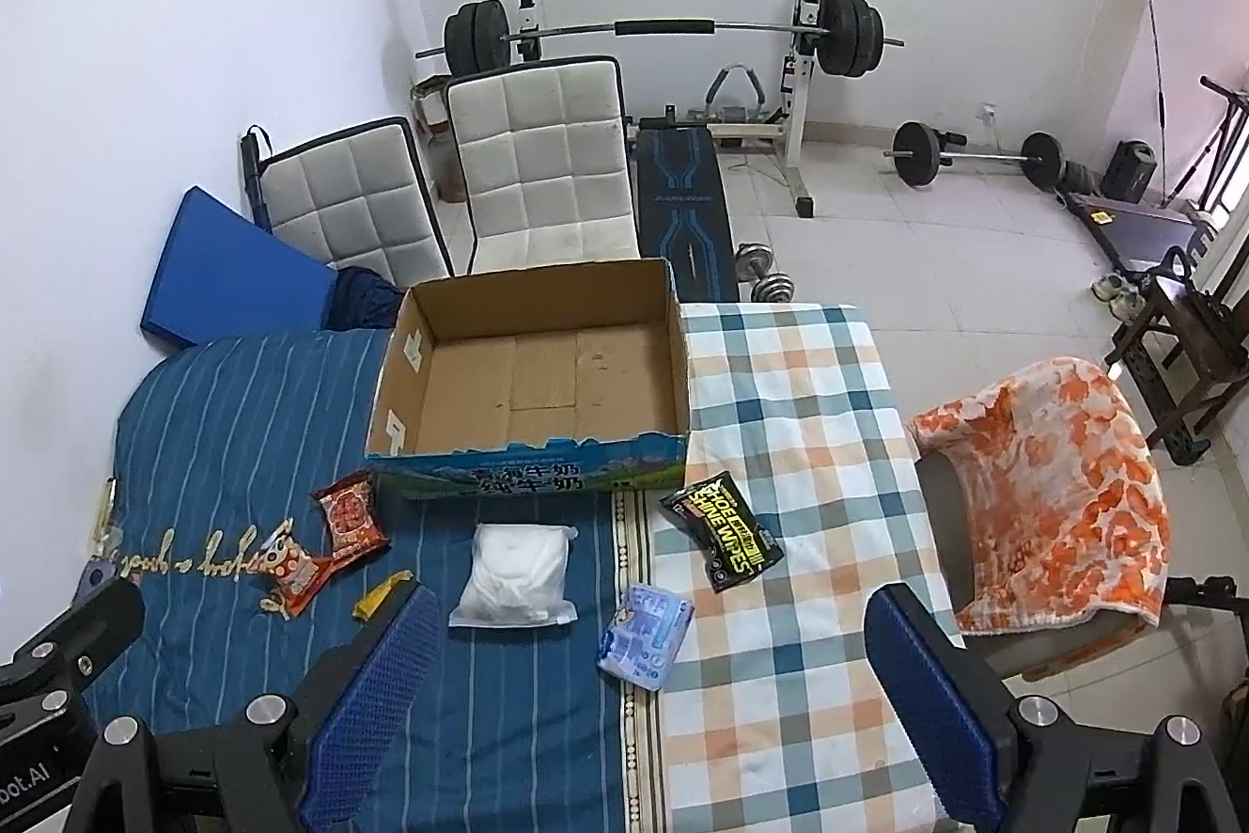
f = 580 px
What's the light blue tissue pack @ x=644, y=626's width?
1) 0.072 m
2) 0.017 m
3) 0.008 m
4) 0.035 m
1
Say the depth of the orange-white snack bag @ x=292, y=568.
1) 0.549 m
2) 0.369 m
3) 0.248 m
1
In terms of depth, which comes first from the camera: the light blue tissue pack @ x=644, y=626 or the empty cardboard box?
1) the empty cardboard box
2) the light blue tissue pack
2
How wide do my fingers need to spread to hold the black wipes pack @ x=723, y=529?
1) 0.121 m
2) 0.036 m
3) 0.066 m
3
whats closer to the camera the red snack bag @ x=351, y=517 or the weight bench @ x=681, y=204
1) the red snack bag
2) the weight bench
1
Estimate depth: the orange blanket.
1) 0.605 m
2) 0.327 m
1
